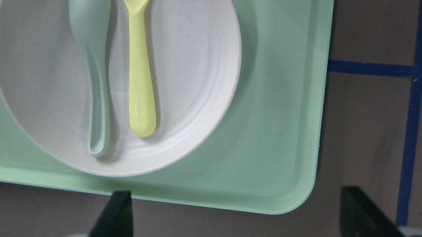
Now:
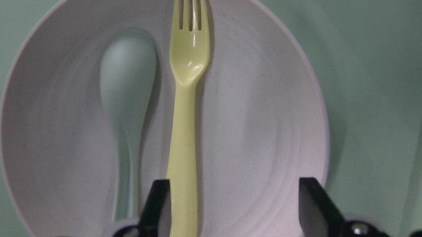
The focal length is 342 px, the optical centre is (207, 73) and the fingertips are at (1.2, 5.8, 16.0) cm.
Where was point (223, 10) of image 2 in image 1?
out of view
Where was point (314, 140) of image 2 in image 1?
[233, 41]
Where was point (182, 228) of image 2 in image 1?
[144, 120]
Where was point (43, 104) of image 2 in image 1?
[25, 39]
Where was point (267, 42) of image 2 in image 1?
out of view
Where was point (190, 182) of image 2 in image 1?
[147, 85]
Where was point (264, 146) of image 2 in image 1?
[199, 53]
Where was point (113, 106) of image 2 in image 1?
[81, 32]
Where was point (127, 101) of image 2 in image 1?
[92, 28]
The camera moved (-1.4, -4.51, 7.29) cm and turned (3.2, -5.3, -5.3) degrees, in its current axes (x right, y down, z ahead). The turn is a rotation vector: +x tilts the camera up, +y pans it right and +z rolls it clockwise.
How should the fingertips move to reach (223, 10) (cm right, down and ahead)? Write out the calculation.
In image 1: out of view, so can't triangulate
Depth by eye ~ 20.7 cm
Right of the camera = (x - centre x) * depth / focal length = (223 - 207) * 20.7 / 342 = 1.0 cm
Down from the camera = (y - centre y) * depth / focal length = (10 - 73) * 20.7 / 342 = -3.8 cm
From the fingertips = (right, down, depth) - fingertips = (1.0, -3.8, 20.7) - (1.2, 5.8, 16.0) = (-0.2, -9.6, 4.7) cm
Between the fingers? no
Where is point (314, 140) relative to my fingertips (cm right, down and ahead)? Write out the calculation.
In image 1: (233, 41)
Lens distortion: small
Without the rotation = (233, 41) rotated by (-3.2, 5.3, 5.3) degrees = (267, 64)
Shift in y = 64 - 140 = -76 px
Pixels from centre = 64 - 73 = -9 px
Depth = (focal length * move down - pixels from centre * move ahead) / shift = (342 * (-4.51) - (-9) * 7.29) / (-76) = (-1542.42 - (-65.61)) / (-76) = -1476.81 / (-76) = 19.4 cm
Right of the camera = (x - centre x) * depth / focal length = (314 - 207) * 19.4 / 342 = 6.1 cm
Down from the camera = (y - centre y) * depth / focal length = (140 - 73) * 19.4 / 342 = 3.8 cm
From the fingertips = (right, down, depth) - fingertips = (6.1, 3.8, 19.4) - (1.2, 5.8, 16.0) = (4.9, -2.0, 3.4) cm
Between the fingers? no
